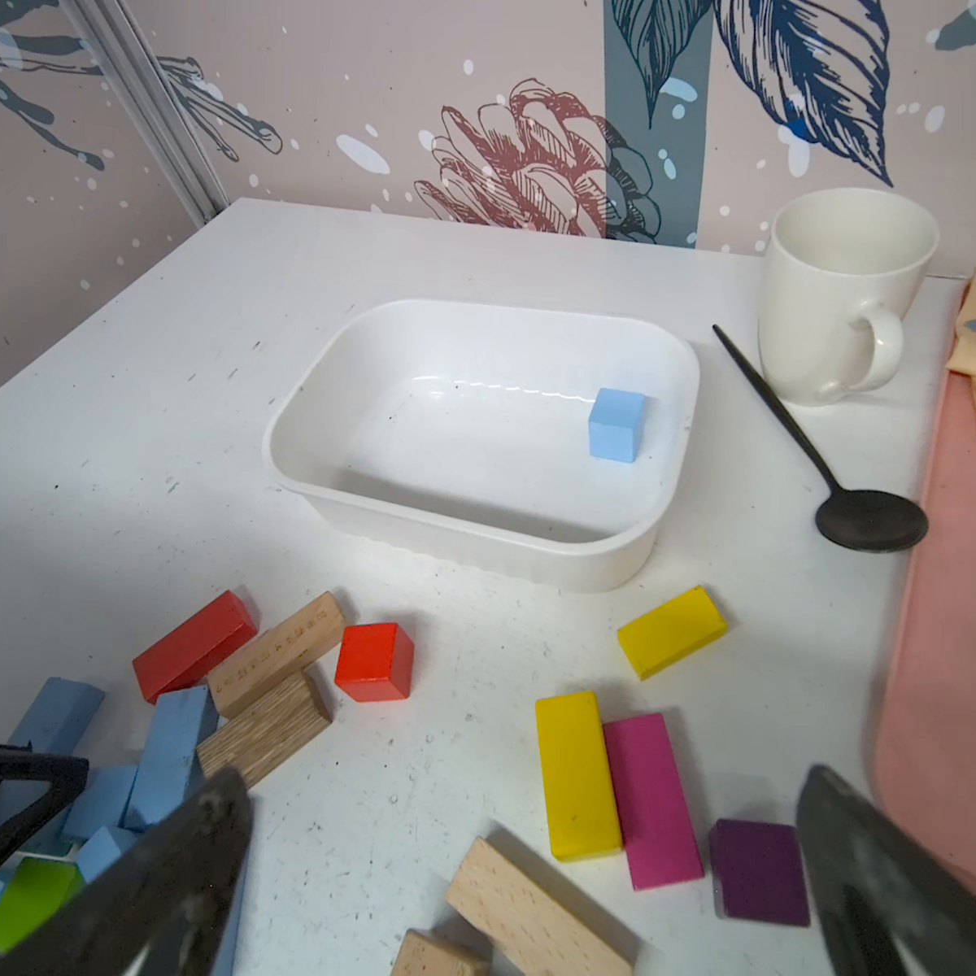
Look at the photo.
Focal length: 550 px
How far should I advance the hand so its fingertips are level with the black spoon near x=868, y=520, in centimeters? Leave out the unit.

18.8

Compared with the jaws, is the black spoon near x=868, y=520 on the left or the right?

right

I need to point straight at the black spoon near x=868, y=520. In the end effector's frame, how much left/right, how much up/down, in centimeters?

right by 17.8, then down by 5.7

